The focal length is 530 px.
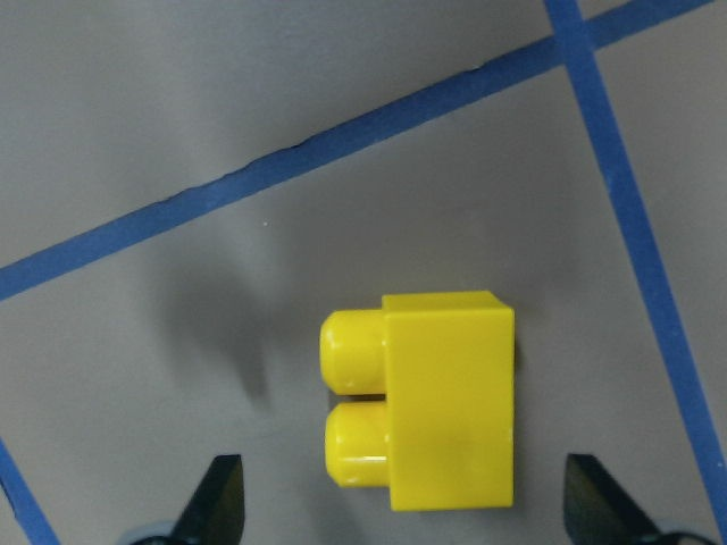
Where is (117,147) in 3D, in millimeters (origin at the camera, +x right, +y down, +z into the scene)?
(-80, -41, 170)

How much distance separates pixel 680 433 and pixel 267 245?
162mm

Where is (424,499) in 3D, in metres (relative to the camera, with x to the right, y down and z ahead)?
(0.018, 0.069, 0.161)

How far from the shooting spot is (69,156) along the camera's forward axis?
0.170 metres

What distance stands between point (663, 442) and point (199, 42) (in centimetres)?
21.1

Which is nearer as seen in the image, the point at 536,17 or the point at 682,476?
the point at 536,17

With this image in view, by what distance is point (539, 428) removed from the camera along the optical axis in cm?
18.9

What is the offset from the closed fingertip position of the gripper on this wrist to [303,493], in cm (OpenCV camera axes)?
(-3.5, 2.2, 3.0)

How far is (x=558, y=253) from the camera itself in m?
0.179

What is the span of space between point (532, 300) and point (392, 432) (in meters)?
0.067

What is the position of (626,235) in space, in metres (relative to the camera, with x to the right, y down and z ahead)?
(0.088, -0.013, 0.178)

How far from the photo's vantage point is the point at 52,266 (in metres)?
0.175

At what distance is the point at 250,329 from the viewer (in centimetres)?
18.1

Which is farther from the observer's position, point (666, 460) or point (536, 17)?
point (666, 460)

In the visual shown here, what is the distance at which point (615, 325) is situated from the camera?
0.601ft

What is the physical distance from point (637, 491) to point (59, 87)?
24.3 cm

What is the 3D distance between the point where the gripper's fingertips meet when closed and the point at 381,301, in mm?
53

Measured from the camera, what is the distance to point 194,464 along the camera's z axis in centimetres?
18.8

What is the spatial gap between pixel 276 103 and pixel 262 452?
120 mm

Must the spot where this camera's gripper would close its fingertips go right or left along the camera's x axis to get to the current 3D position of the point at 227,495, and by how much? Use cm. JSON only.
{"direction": "left", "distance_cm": 4.7}

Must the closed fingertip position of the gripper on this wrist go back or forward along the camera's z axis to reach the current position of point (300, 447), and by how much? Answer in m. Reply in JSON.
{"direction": "forward", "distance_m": 0.028}

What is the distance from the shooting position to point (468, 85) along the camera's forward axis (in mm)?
169

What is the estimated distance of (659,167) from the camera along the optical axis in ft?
0.576

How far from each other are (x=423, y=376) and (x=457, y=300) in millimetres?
28

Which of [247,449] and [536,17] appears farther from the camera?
[247,449]
